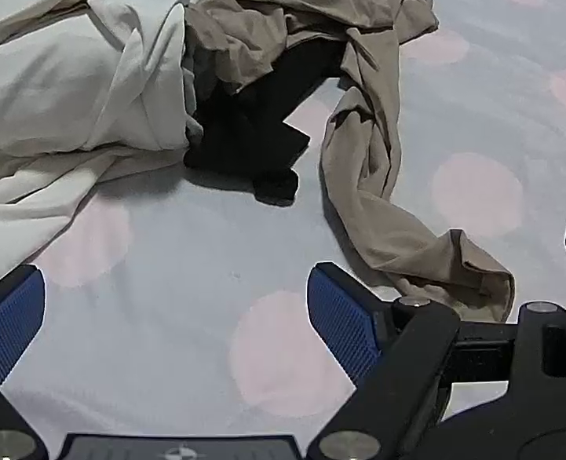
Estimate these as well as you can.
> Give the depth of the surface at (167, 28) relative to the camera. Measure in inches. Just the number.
12.7
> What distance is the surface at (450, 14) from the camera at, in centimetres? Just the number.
53.7
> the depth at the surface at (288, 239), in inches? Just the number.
14.1
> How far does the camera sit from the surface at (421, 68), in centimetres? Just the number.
47.5
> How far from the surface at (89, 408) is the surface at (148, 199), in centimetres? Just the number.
15.0
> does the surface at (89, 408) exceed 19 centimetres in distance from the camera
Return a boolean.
True
